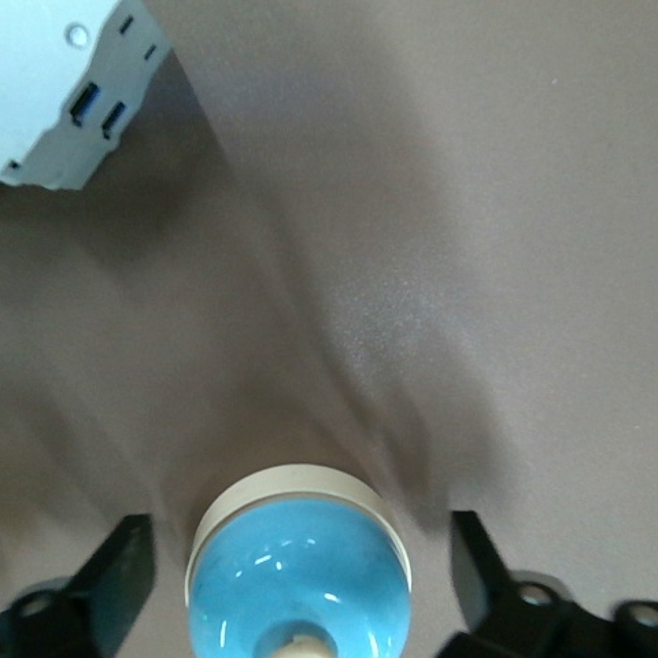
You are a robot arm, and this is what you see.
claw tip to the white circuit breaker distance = 13.2 centimetres
